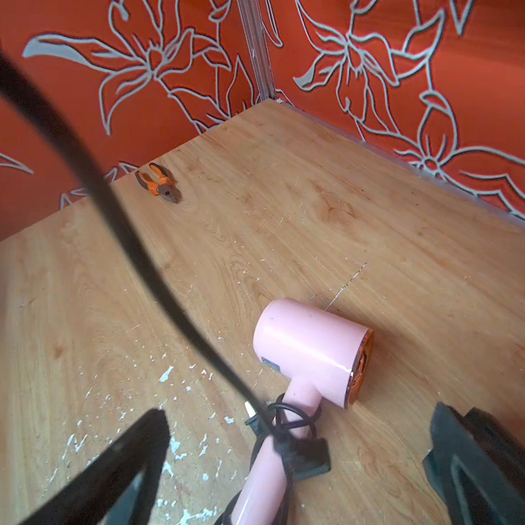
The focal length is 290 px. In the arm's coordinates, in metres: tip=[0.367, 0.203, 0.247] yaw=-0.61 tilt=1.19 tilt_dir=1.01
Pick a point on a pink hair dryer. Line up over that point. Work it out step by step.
Pink hair dryer: at (314, 345)
Where the gripper would land: (337, 496)
Error right in the picture ≈ -0.011 m
Error up in the picture ≈ 0.102 m
Picture right, in the arm's axes = (cos(yaw), sin(yaw)) = (cos(-0.61), sin(-0.61)) = (0.820, -0.573)
Picture up, in the arm's axes = (-sin(yaw), cos(yaw)) = (0.573, 0.820)
Move = error right × picture right + error up × picture up = -0.011 × (0.820, -0.573) + 0.102 × (0.573, 0.820) = (0.049, 0.090) m
New position = tip + move = (0.367, 0.203) + (0.049, 0.090) = (0.416, 0.293) m
Distance to move = √(0.049² + 0.090²) = 0.102 m
Lined up before moving (within 0.02 m)? 0.102 ≥ 0.02, so no
